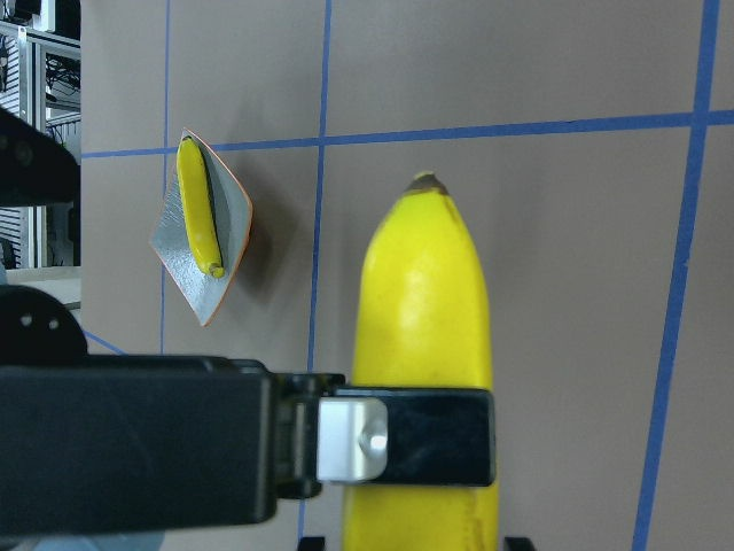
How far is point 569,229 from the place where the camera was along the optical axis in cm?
44.2

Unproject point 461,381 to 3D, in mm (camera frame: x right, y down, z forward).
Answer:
(22, 26, 125)

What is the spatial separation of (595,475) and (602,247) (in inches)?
7.40

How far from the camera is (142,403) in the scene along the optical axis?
0.352 ft

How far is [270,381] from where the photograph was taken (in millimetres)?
112

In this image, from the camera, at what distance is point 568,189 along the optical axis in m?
0.442

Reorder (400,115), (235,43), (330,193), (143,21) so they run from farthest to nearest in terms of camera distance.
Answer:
(143,21), (235,43), (330,193), (400,115)

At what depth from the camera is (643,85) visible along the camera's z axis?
399 millimetres

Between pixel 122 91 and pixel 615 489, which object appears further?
pixel 122 91

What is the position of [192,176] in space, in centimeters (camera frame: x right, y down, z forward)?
(-24.1, -13.4, 72.7)

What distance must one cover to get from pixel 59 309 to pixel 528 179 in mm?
391

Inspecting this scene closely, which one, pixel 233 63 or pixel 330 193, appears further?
pixel 233 63

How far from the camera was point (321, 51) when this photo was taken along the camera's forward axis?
63.6 centimetres

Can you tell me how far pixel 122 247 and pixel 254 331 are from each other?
458mm

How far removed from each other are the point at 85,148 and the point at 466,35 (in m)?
0.969

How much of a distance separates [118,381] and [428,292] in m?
0.072

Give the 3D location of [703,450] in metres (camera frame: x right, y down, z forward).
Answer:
(0.244, 0.128, 0.382)

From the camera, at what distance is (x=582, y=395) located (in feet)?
1.445

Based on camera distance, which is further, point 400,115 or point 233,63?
point 233,63

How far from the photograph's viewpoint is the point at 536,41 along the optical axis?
45.5 centimetres

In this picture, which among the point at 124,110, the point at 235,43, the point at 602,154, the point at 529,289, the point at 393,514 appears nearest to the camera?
the point at 393,514

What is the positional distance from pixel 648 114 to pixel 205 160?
54.4 centimetres

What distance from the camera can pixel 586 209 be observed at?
43.2 centimetres
